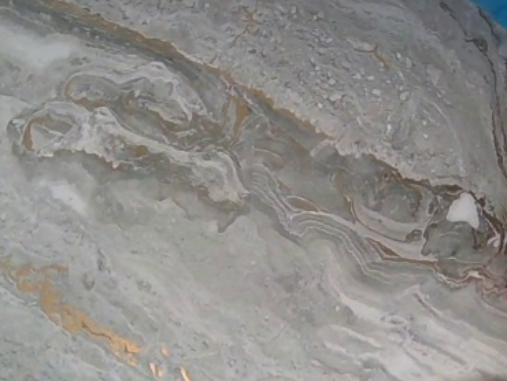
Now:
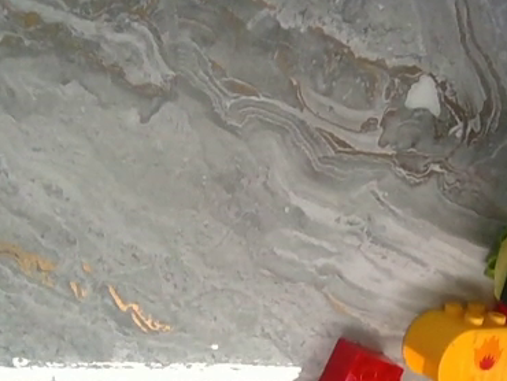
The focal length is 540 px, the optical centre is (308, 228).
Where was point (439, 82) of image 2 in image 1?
[478, 199]
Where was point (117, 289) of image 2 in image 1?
[187, 371]
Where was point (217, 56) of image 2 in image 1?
[284, 178]
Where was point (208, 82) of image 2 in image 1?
[276, 199]
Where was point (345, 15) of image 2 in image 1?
[394, 143]
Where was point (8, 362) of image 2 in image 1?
out of view
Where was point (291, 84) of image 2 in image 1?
[345, 200]
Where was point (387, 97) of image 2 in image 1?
[430, 212]
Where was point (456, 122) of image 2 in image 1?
[494, 234]
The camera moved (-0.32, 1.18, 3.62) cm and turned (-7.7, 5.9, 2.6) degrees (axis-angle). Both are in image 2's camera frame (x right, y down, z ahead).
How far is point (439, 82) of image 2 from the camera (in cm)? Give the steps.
Same point in image 1: (478, 199)
Lens distortion: small
Corrected for the turn = (478, 199) rotated by (7.7, -5.9, -2.6) degrees = (418, 121)
Parallax in y = 121 - 82 = 39 px
Pixels from centre = 121 - 228 = -107 px
Depth = (focal length * move down - pixels from centre * move ahead) / parallax = (540 * 1.18 - (-107) * 3.62) / 39 = (637.2 - (-387.34)) / 39 = 1024.54 / 39 = 26.3 cm
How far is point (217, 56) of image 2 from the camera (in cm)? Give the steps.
Same point in image 1: (284, 178)
Lens distortion: small
Corrected for the turn = (284, 178) rotated by (7.7, -5.9, -2.6) degrees = (223, 105)
Parallax in y = 105 - 56 = 49 px
Pixels from centre = 105 - 228 = -123 px
Depth = (focal length * move down - pixels from centre * move ahead) / parallax = (540 * 1.18 - (-123) * 3.62) / 49 = (637.2 - (-445.26)) / 49 = 1082.46 / 49 = 22.1 cm
